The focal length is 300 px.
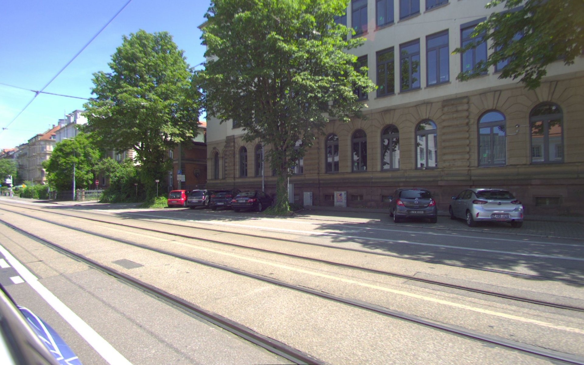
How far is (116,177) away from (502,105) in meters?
37.2

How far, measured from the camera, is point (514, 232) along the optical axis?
10.7 metres

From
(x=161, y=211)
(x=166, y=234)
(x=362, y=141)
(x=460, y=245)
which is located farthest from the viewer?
(x=161, y=211)

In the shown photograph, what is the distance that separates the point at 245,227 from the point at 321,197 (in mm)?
10724

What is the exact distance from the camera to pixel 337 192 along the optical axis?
21799 millimetres

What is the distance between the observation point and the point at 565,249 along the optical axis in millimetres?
7759

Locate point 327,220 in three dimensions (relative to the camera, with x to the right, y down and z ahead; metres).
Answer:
(2.09, 1.98, 15.81)

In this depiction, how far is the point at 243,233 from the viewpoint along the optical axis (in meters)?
11.3

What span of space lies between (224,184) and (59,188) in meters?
35.4

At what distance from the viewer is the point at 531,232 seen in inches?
424

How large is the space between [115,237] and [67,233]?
9.23ft

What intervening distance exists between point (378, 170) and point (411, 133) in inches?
117

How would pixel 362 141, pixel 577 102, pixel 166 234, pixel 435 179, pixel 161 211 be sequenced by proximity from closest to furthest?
1. pixel 166 234
2. pixel 577 102
3. pixel 435 179
4. pixel 362 141
5. pixel 161 211

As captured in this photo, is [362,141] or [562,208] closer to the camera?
[562,208]

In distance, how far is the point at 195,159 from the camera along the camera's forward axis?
3949 cm

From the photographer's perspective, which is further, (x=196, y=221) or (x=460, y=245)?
(x=196, y=221)

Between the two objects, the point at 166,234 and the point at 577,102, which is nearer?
the point at 166,234

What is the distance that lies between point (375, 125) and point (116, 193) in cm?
3064

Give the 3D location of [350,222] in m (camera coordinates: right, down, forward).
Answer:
(3.09, 1.94, 14.88)

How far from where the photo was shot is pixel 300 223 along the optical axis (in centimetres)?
1509

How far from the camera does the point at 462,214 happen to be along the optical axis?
12.3m

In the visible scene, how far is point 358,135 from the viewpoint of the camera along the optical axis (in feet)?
71.5

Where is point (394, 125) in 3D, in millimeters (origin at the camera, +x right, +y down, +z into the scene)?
(6835, -3489, 19383)
